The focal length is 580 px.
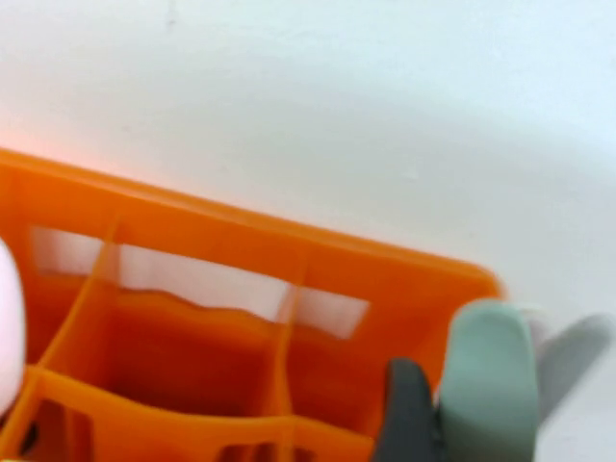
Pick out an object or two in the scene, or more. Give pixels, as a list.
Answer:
- grey-green knife (486, 380)

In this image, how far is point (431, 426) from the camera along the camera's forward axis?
87 millimetres

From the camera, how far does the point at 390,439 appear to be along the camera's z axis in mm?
83

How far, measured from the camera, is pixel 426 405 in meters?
0.09
